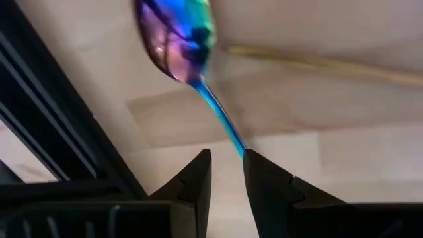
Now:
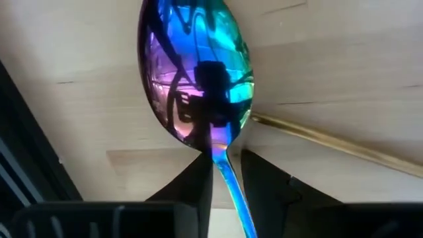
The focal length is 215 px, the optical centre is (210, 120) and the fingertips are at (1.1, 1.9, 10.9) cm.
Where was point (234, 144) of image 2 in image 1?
[217, 78]
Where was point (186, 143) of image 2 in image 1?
[178, 80]
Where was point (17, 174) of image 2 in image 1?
[72, 134]
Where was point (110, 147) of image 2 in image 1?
[128, 97]
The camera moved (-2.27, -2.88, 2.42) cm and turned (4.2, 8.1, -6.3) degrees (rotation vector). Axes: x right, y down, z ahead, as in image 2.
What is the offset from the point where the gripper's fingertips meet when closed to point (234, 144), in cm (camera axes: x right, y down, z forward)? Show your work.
Same point in image 1: (217, 78)
Lens distortion: small
With the camera's turn undone = (217, 78) rotated by (-4.2, -8.1, 6.3) degrees = (190, 93)
Parallax in y = 93 - 144 = -51 px
Pixels from centre = 93 - 120 = -27 px
Depth = (focal length · move down - pixels from centre · move ahead) / parallax = (215 · (-2.88) - (-27) · 2.42) / (-51) = (-619.2 - (-65.34)) / (-51) = -553.86 / (-51) = 10.9 cm
Right of the camera = (x - centre x) · depth / focal length = (234 - 210) · 10.9 / 215 = 1.2 cm
Down from the camera = (y - centre y) · depth / focal length = (144 - 120) · 10.9 / 215 = 1.2 cm
Offset = (right, down, depth) - fingertips = (1.2, 1.2, 10.9) - (1.1, 1.9, 10.9) = (0.1, -0.7, 0.0) cm
Would closing now pinch that exact spot? yes
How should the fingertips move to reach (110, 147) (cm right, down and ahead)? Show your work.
Same point in image 1: (128, 97)
Lens distortion: small
With the camera's turn undone = (128, 97) rotated by (-4.2, -8.1, 6.3) degrees = (94, 101)
Parallax in y = 101 - 147 = -46 px
Pixels from centre = 101 - 120 = -19 px
Depth = (focal length · move down - pixels from centre · move ahead) / parallax = (215 · (-2.88) - (-19) · 2.42) / (-46) = (-619.2 - (-45.98)) / (-46) = -573.22 / (-46) = 12.5 cm
Right of the camera = (x - centre x) · depth / focal length = (110 - 210) · 12.5 / 215 = -5.8 cm
Down from the camera = (y - centre y) · depth / focal length = (147 - 120) · 12.5 / 215 = 1.6 cm
Offset = (right, down, depth) - fingertips = (-5.8, 1.6, 12.5) - (1.1, 1.9, 10.9) = (-6.9, -0.3, 1.6) cm
Would closing now pinch that exact spot? no
